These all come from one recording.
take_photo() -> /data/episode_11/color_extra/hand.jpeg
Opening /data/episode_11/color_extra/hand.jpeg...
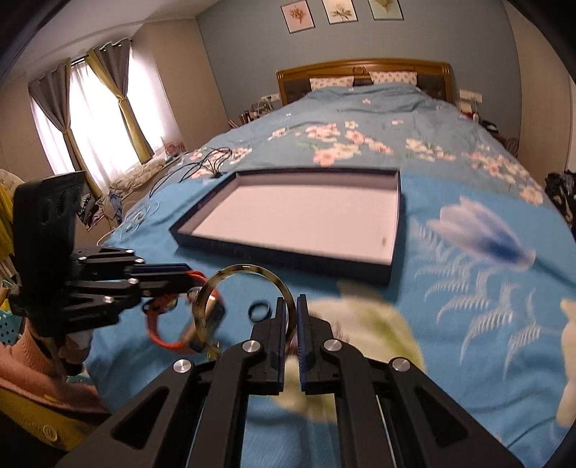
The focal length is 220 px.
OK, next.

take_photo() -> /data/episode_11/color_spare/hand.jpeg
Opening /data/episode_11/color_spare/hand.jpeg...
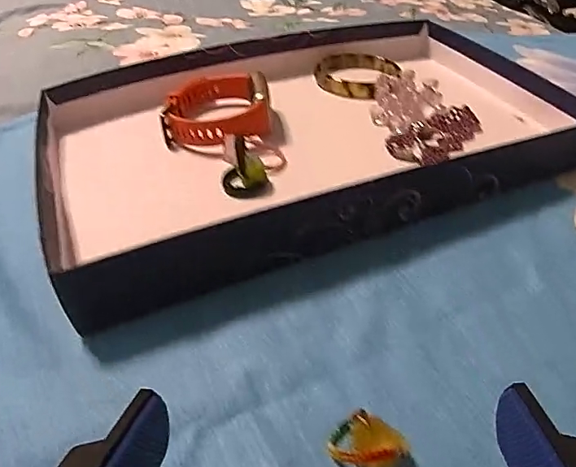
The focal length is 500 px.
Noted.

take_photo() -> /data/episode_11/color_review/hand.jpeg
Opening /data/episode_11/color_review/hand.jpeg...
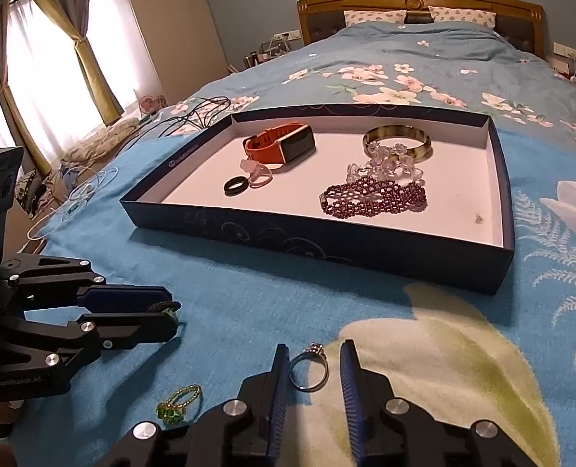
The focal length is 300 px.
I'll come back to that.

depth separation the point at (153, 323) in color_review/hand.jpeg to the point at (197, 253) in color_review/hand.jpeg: 6 centimetres
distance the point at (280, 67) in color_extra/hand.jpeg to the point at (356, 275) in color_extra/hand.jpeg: 263 centimetres
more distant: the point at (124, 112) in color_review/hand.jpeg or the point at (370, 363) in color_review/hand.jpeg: The point at (124, 112) in color_review/hand.jpeg
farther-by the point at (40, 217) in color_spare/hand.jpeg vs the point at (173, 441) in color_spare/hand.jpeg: 4 centimetres
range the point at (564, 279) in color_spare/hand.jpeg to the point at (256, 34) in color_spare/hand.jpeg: 55 centimetres
